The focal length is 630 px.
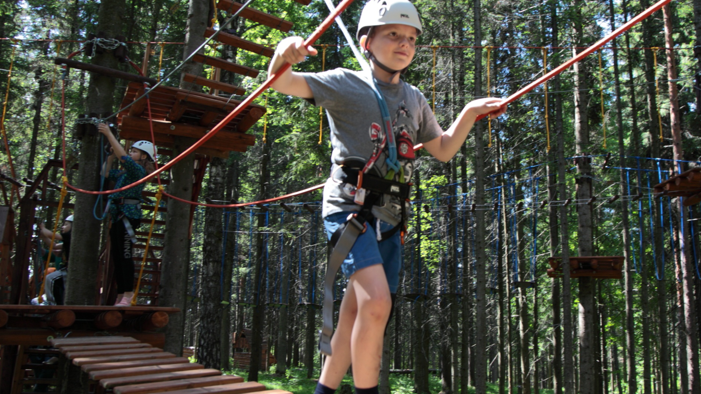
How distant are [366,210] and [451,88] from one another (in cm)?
1483

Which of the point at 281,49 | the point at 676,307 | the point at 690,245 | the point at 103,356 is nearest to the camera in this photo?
the point at 281,49

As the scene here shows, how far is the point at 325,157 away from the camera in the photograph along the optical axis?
16.5 metres

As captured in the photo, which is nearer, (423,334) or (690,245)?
(690,245)

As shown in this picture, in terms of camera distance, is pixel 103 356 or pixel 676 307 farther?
pixel 676 307

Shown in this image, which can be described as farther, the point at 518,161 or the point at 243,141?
the point at 518,161

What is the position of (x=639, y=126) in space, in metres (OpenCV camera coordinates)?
(10.00, -2.43, 20.97)

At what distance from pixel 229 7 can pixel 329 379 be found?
17.3 ft

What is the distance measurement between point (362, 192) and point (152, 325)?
4.69 meters

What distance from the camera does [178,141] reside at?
7.93 metres

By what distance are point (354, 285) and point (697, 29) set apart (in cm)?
1073

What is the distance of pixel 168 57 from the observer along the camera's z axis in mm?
18483

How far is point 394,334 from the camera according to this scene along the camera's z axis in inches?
1208

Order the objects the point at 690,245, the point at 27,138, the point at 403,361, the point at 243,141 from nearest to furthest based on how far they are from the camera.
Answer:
the point at 243,141 → the point at 690,245 → the point at 27,138 → the point at 403,361

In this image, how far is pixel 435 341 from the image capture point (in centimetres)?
2552

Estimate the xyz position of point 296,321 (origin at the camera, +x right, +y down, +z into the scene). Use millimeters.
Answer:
(-2547, 5984, 30669)

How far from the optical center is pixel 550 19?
634 inches

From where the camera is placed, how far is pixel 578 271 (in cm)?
1254

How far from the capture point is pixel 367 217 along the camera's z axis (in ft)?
9.33

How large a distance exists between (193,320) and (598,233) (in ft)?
69.6

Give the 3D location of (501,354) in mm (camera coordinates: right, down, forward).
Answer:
(4237, 4425, 17383)

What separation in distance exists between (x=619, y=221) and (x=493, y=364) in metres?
9.07

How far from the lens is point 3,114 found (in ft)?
27.8
